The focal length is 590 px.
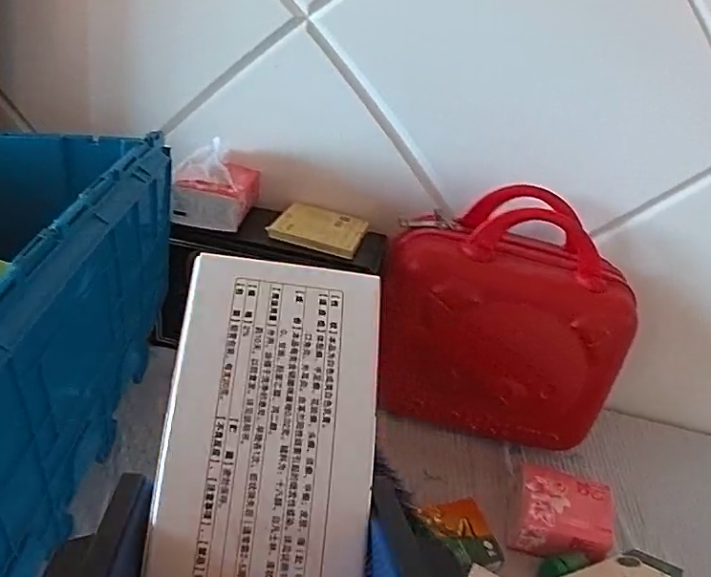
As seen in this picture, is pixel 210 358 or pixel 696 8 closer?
pixel 210 358

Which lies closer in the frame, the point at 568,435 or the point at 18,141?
the point at 18,141

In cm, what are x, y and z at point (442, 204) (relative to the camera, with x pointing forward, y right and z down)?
(74.7, 11.4, -10.7)

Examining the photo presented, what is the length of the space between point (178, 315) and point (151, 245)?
0.192m

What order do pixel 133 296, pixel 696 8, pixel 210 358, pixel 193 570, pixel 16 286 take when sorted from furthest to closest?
pixel 696 8
pixel 133 296
pixel 16 286
pixel 210 358
pixel 193 570

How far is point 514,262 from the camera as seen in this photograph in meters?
0.625

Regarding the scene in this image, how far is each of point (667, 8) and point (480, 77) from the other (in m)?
0.263

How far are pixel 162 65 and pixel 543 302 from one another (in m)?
0.551

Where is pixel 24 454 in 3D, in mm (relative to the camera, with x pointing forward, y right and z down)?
(316, -206, 103)

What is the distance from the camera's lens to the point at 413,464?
667 millimetres

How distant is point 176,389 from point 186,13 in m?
0.692

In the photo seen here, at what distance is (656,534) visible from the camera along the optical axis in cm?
62.7

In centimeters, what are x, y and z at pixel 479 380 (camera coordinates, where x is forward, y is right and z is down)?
(65.0, 14.2, 10.1)

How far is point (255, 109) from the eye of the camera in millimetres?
721

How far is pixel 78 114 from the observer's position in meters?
0.749

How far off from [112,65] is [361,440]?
75.9 centimetres

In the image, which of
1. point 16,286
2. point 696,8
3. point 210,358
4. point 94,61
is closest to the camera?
point 210,358

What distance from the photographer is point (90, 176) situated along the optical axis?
0.615 meters

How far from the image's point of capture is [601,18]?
0.602m

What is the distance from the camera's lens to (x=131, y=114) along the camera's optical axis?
2.437ft

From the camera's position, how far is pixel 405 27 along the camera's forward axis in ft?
2.121

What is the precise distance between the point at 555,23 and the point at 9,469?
69.4 cm
